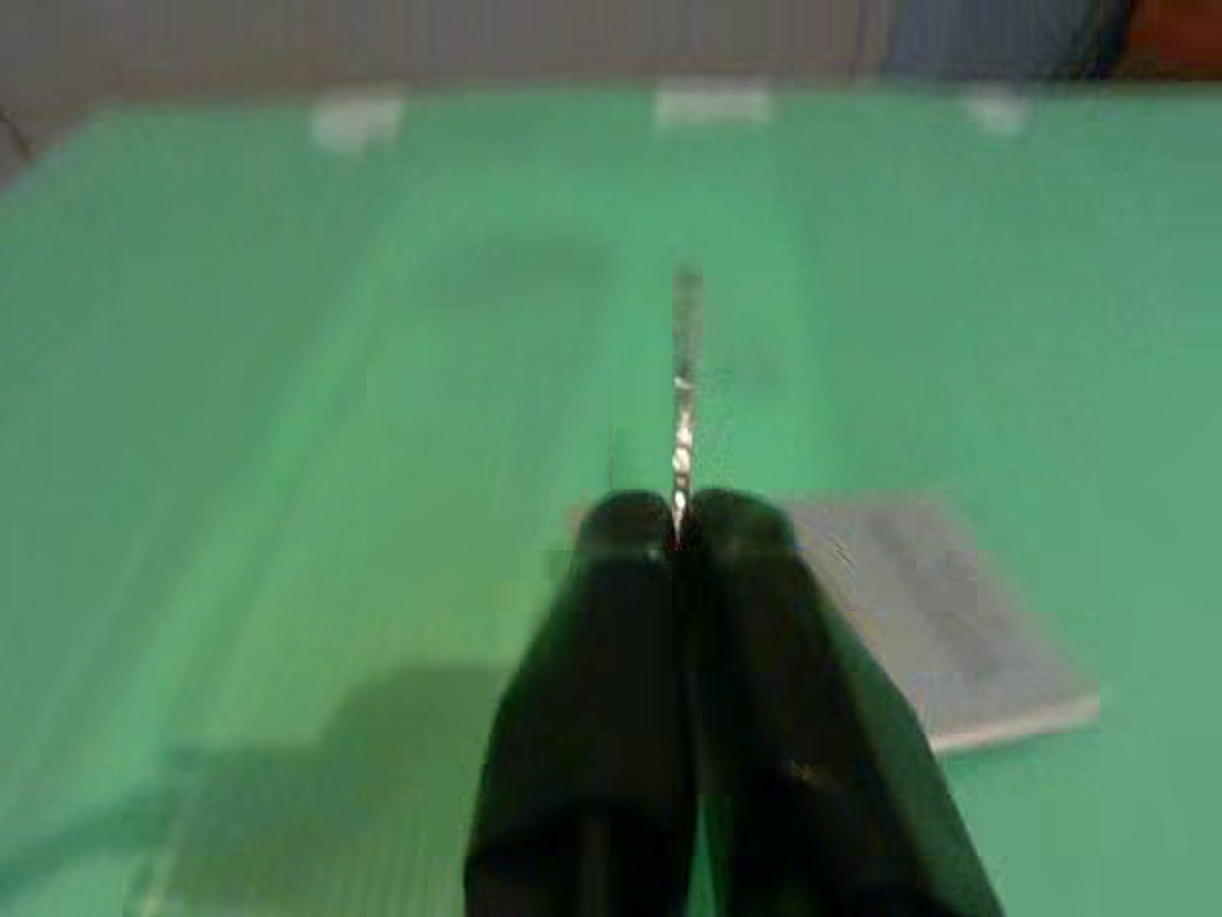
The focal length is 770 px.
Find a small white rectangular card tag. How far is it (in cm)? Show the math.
Position in the image: (946, 621)
Edges: (863, 492), (1029, 735)
Size in the image = √((1029 - 863)² + (735 - 492)²) = 294 px
Actual size ≈ 5.7 cm
Depth = focal length × actual size / size in the image = 770 × 5.7 / 294 = 14.9 cm
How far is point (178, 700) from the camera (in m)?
0.14
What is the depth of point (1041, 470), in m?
0.18
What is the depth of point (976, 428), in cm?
18.6
